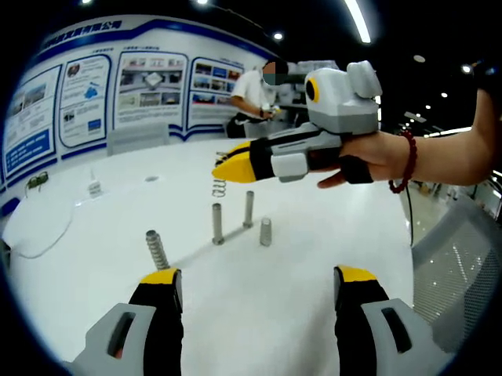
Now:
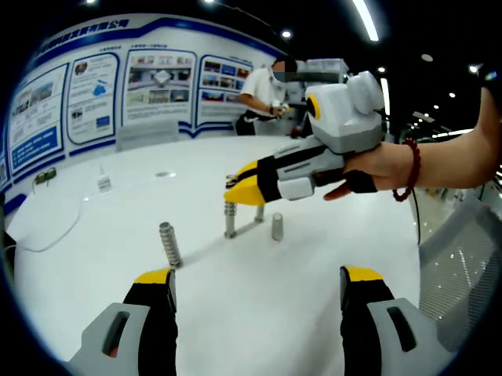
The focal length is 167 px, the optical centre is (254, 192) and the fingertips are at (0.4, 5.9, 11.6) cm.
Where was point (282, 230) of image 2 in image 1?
[271, 235]
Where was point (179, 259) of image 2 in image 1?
[167, 267]
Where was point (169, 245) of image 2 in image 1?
[157, 253]
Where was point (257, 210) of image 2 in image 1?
[245, 213]
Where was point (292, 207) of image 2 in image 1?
[282, 209]
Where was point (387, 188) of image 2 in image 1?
[383, 178]
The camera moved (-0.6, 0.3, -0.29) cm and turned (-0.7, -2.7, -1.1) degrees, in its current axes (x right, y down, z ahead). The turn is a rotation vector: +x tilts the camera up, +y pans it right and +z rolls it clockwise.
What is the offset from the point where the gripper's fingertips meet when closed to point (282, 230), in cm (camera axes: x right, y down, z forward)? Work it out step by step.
In image 1: (271, 235)
Lens distortion: small
With the camera's turn undone = (271, 235) rotated by (0.7, 2.7, 1.1) degrees = (278, 233)
Parallax in x = 278 − 282 = -4 px, too small to triangulate
Depth ≈ 23.7 cm
Right of the camera ≈ 4.1 cm
Down from the camera ≈ 5.6 cm
Offset = (right, down, depth) − fingertips = (4.1, 5.6, 23.7) − (0.4, 5.9, 11.6) = (3.7, -0.3, 12.1) cm
Between the fingers? no
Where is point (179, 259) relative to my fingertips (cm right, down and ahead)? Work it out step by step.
In image 1: (167, 267)
Lens distortion: too large to triangulate
Depth ≈ 16.4 cm
Right of the camera ≈ -8.6 cm
Down from the camera ≈ 7.7 cm
Offset = (right, down, depth) − fingertips = (-8.6, 7.7, 16.4) − (0.4, 5.9, 11.6) = (-9.0, 1.8, 4.8) cm
Between the fingers? no
